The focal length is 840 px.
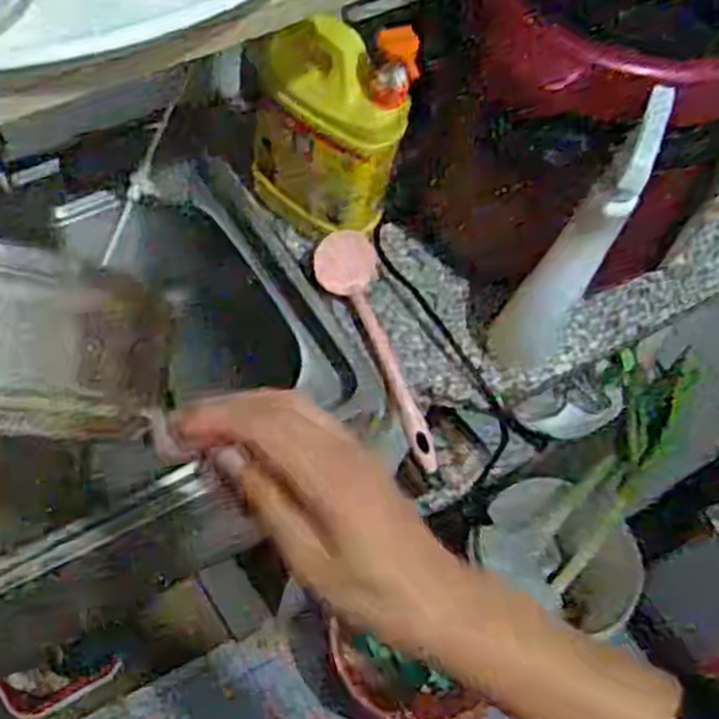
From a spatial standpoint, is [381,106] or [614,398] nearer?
[381,106]

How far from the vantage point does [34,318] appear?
40.8 cm

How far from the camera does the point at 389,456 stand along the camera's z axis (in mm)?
822

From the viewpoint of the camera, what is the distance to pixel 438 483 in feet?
3.483

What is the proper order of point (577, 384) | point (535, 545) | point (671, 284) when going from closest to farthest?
point (671, 284) < point (577, 384) < point (535, 545)

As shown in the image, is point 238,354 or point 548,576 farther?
point 548,576

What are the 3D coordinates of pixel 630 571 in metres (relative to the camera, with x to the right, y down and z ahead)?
(0.405, 0.323, 1.344)

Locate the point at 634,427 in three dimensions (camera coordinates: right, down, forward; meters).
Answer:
(0.376, 0.097, 1.238)

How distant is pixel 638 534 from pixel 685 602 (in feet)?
0.368

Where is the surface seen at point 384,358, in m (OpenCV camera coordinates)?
(0.021, 0.000, 0.825)

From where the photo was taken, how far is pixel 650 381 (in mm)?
1203

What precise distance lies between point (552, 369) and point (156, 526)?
0.553 metres

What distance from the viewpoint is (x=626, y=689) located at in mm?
408

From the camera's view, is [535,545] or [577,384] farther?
[535,545]

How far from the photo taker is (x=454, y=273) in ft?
2.889

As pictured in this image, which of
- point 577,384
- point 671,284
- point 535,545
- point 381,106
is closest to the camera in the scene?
point 381,106

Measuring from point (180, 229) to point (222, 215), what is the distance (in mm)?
47

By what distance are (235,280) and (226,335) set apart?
0.059 metres

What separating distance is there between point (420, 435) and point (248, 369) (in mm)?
184

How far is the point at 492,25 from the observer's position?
810 mm

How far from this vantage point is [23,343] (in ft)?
1.326

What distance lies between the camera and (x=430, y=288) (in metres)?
0.886

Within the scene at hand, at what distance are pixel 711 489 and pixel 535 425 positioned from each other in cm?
28.5
